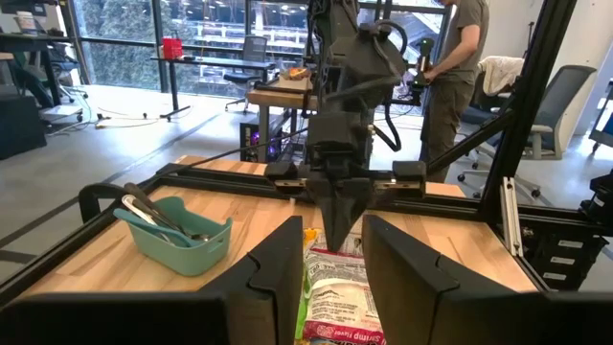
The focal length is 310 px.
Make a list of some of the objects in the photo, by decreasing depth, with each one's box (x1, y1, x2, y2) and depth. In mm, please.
1. office chair: [223, 35, 267, 114]; 4292 mm
2. office chair: [49, 42, 88, 103]; 4245 mm
3. black desk: [150, 57, 276, 122]; 4032 mm
4. red box: [163, 37, 183, 59]; 3917 mm
5. black desk: [0, 34, 64, 105]; 3050 mm
6. beige cloth: [478, 56, 524, 96]; 3023 mm
7. black computer tower: [239, 119, 283, 162]; 2589 mm
8. office chair: [458, 65, 596, 197]; 2383 mm
9. wooden workbench: [246, 78, 317, 163]; 1885 mm
10. teal handled utensil: [113, 209, 203, 247]; 478 mm
11. wooden workbench: [24, 160, 535, 295]; 469 mm
12. teal plastic container: [114, 196, 233, 276]; 429 mm

